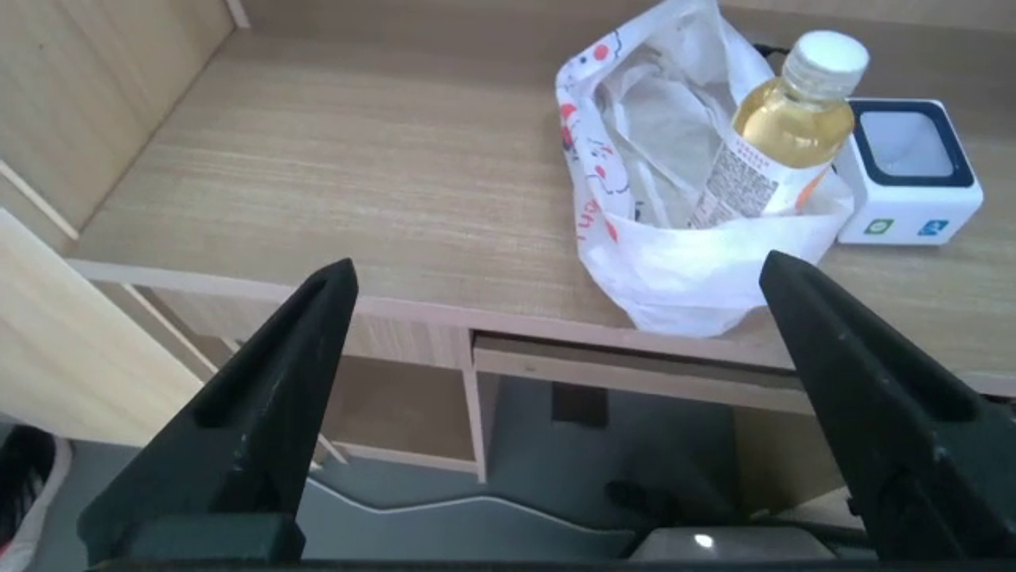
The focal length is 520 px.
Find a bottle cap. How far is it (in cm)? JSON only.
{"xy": [827, 61], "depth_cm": 28.2}
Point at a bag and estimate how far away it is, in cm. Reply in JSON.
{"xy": [654, 88], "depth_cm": 52.6}
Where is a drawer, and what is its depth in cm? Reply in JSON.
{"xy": [410, 342], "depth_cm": 49.3}
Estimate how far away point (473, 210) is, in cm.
44.8
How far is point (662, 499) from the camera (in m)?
1.011
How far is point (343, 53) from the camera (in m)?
0.565
